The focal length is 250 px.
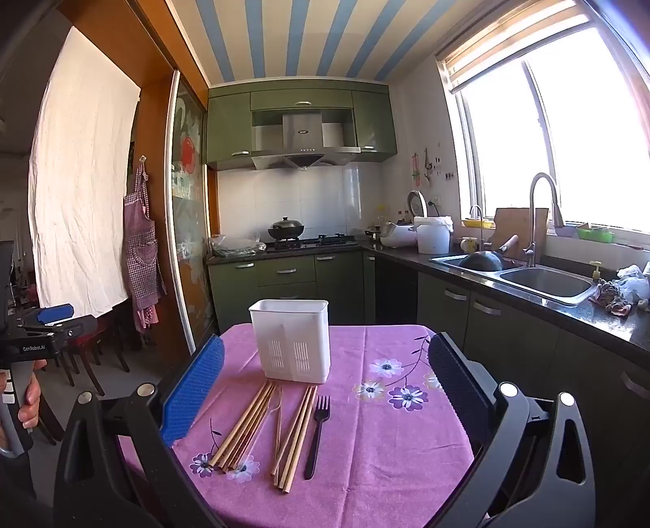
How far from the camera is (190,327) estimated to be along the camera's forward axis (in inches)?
56.47

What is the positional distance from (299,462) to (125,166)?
67.69 inches

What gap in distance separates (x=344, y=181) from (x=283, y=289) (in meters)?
1.29

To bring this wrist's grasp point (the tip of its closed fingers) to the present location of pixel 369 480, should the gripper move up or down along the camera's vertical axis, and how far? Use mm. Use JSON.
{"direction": "down", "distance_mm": 232}

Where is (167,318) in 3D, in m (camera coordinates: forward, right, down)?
(1.353, -0.990, 0.319)

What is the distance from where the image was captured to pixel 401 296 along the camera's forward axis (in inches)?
55.28

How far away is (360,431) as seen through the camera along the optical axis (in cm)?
32.2

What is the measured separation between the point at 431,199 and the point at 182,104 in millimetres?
2055

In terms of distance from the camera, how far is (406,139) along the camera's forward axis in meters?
2.02

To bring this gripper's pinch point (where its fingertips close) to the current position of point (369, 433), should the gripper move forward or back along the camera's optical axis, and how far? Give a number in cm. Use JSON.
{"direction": "forward", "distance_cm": 18.5}

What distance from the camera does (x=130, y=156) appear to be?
3.824 ft

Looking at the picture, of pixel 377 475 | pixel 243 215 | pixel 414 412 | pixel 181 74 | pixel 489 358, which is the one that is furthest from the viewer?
pixel 243 215

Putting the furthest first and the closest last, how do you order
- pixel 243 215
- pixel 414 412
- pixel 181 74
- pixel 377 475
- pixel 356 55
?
pixel 243 215 > pixel 356 55 > pixel 181 74 > pixel 414 412 > pixel 377 475

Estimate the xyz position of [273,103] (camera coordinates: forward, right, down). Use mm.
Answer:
(1854, -440, -1463)

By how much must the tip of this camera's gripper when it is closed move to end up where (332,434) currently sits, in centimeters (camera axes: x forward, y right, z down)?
(19.0, 1.4, 21.6)

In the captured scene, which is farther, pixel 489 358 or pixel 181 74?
pixel 181 74

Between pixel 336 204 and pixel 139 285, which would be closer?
pixel 139 285

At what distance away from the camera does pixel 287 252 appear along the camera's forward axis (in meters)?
1.96

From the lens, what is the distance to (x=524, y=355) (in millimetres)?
517

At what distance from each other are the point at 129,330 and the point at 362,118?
3.00m

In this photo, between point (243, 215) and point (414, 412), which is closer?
point (414, 412)

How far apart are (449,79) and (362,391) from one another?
2.10 meters

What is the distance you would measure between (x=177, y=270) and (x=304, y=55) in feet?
6.11

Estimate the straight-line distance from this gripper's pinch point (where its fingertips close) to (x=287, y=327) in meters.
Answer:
0.32

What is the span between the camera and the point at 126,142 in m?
1.05

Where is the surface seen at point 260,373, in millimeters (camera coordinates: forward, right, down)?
(501, -136, 229)

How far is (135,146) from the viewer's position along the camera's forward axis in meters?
1.15
